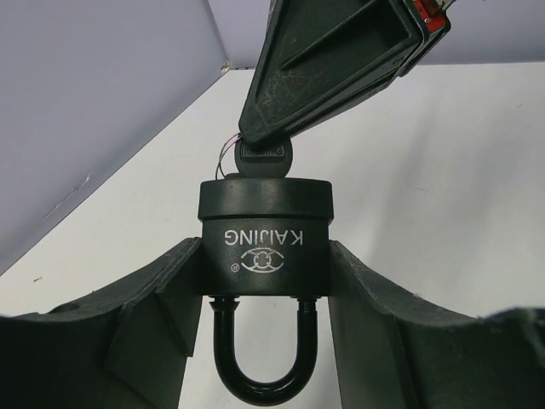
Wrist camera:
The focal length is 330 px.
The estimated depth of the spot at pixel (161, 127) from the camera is 72.0 cm.
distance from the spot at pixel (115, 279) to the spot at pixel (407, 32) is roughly 39.5 cm
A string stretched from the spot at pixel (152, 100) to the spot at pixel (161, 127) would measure 5.9 cm.
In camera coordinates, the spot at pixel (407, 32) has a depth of 12.8 cm.
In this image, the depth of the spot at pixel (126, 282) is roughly 9.3 cm.
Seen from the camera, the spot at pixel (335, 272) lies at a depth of 12.1 cm.
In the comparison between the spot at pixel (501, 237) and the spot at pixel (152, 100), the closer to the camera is the spot at pixel (501, 237).
